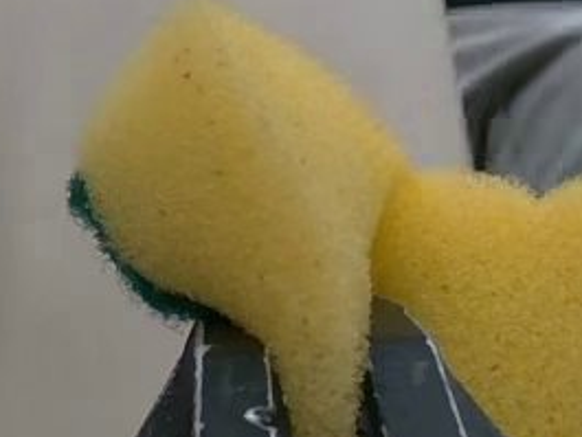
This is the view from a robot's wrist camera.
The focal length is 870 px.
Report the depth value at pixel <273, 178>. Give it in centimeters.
8 centimeters

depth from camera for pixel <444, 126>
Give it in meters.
0.31 meters

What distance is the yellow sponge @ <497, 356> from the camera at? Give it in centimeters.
10 centimeters

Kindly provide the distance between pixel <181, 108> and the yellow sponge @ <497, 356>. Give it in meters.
0.04 meters

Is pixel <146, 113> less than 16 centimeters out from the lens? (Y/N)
Y

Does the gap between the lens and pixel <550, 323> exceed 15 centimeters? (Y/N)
N

